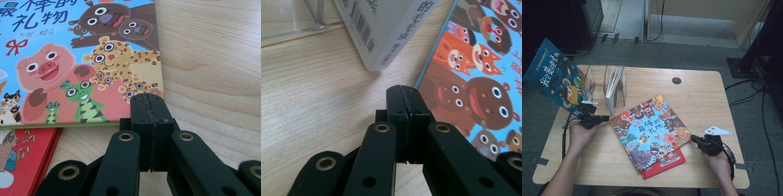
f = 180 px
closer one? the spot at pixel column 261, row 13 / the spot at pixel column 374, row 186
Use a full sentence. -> Looking at the spot at pixel column 261, row 13 and the spot at pixel column 374, row 186, what sits nearer the lens is the spot at pixel column 374, row 186.
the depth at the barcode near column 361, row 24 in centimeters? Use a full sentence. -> The range from the camera to the barcode near column 361, row 24 is 10.8 cm.
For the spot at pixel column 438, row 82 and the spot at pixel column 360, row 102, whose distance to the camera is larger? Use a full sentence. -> Between the spot at pixel column 438, row 82 and the spot at pixel column 360, row 102, the one lying at greater depth is the spot at pixel column 438, row 82.
